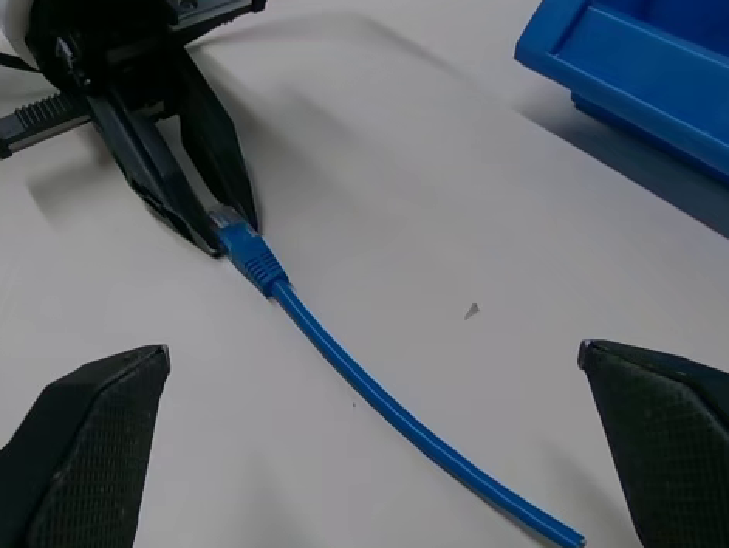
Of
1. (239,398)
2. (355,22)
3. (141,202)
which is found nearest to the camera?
(239,398)

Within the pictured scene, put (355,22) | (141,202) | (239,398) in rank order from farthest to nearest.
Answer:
(355,22)
(141,202)
(239,398)

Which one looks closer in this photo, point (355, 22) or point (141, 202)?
point (141, 202)

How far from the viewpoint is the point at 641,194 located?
22.9 centimetres

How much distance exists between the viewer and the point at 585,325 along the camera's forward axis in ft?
0.635

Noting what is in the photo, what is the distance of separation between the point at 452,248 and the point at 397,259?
0.020 m

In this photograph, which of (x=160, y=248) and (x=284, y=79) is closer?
(x=160, y=248)

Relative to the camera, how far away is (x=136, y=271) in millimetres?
208

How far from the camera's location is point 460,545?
5.92 inches

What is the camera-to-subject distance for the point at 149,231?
220mm

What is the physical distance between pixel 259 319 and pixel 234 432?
0.039 metres

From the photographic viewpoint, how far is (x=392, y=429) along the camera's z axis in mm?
171

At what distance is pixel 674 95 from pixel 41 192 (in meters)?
0.228

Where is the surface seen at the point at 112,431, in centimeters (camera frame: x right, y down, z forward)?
(-3.2, 2.0, 7.4)

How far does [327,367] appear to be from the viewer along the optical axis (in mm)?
184

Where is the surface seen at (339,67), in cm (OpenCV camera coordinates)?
(-1.2, -9.5, 28.5)

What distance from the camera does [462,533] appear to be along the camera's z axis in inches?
6.00

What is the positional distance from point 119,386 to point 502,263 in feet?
0.507

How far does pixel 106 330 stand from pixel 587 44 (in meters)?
0.187

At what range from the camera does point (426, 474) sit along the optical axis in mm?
163

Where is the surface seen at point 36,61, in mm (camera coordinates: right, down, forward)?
(-123, -80, 223)

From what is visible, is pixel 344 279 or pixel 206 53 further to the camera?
pixel 206 53
